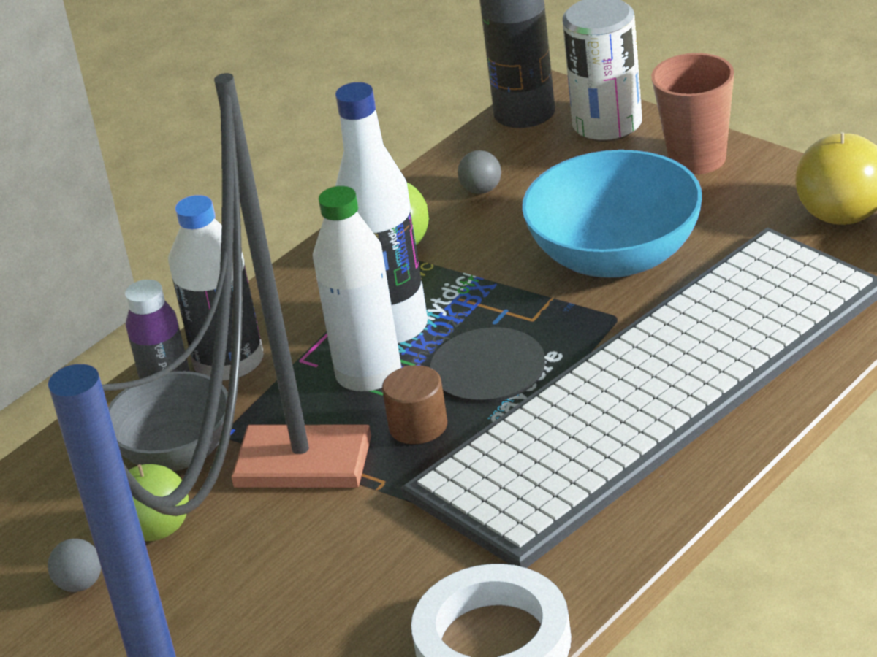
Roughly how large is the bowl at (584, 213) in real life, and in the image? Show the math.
Physical size: about 15.3 cm
Opposite edges: (523, 213), (698, 213)
Apparent size = 698 - 523 = 175 px
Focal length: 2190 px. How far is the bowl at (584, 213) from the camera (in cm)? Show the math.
Distance from the camera = focal length * physical size / apparent size = 2190 * 15.3 / 175 = 191.5 cm
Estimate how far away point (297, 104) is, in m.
4.01
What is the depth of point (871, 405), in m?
3.15
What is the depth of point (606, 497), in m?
1.65
